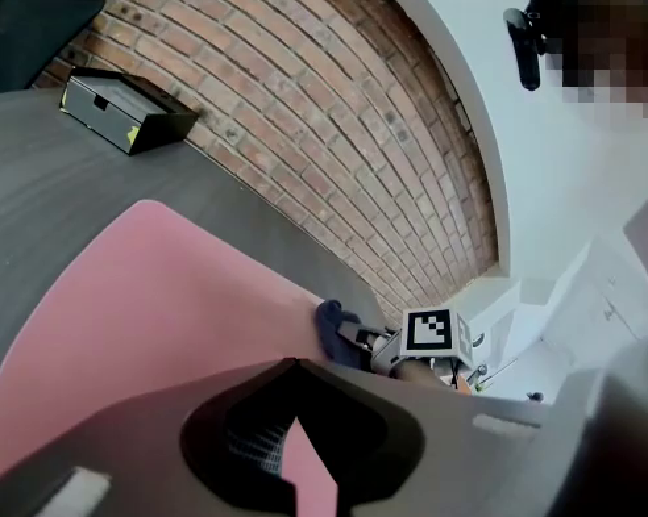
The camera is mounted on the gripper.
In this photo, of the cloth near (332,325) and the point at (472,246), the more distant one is the point at (472,246).
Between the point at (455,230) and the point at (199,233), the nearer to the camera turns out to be the point at (199,233).
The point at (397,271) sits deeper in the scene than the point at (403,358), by 70 cm.
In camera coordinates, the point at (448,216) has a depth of 79 cm.
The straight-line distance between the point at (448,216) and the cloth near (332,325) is 75 cm.
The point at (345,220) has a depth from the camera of 69 cm.
